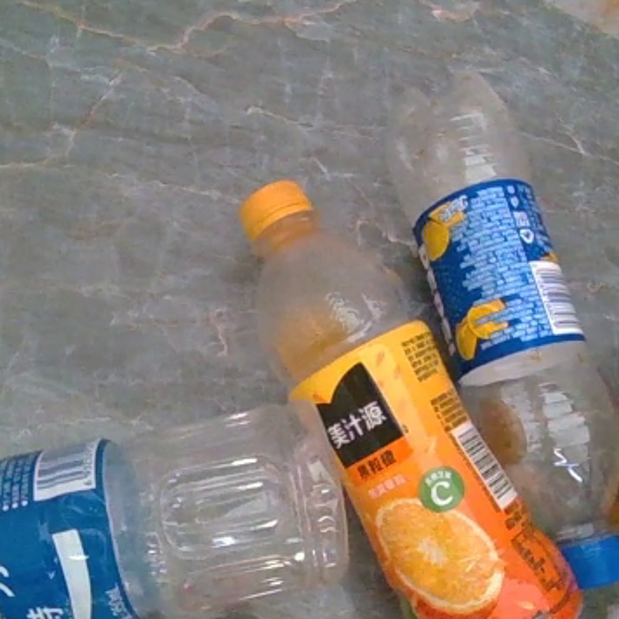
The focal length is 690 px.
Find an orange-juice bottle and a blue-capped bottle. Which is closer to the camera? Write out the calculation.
Orange-juice bottle: pixel (482, 581), depth: about 23.5 cm
Blue-capped bottle: pixel (536, 395), depth: about 27.5 cm
Compare the depths: 23.5 < 27.5
Answer: orange-juice bottle
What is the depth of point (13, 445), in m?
0.266
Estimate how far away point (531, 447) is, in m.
0.273
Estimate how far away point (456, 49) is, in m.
0.401
